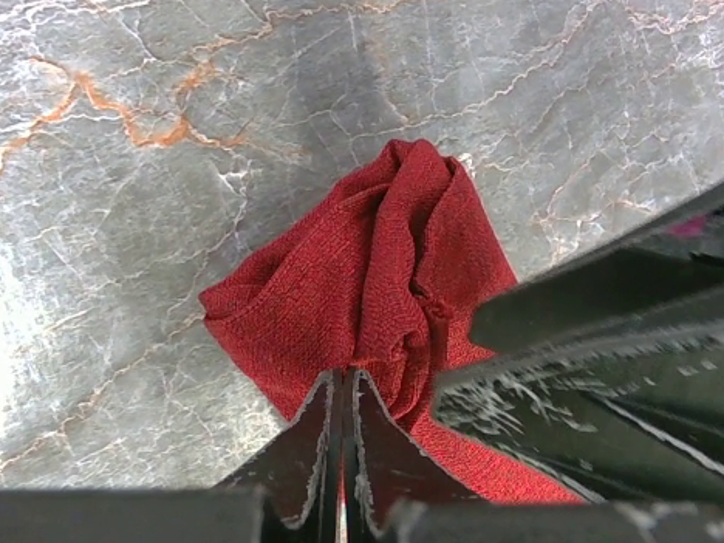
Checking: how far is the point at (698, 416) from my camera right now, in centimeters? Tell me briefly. From the lens, the point at (698, 416) is about 10.9 centimeters away.
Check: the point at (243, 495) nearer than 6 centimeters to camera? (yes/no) yes
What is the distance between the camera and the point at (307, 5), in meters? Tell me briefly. Looking through the camera, the point at (307, 5) is about 0.177 meters away.
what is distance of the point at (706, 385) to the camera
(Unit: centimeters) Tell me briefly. The point at (706, 385) is at a depth of 10.4 centimeters.
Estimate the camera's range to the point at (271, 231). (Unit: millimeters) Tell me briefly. In this image, the depth of the point at (271, 231) is roughly 180 millimeters.
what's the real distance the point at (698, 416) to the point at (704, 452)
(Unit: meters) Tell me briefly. The estimated distance from the point at (704, 452) to the point at (698, 416) is 0.006 meters.
